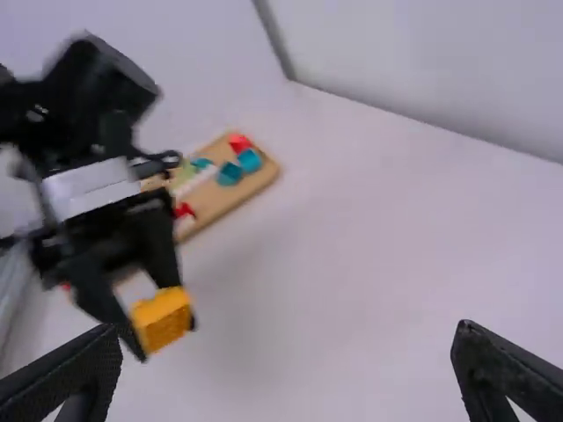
**Question:** open gripper how much for the block located at (249,158), in centimeters? Tell me briefly.
**Answer:** Best guess: 3.7 centimetres.

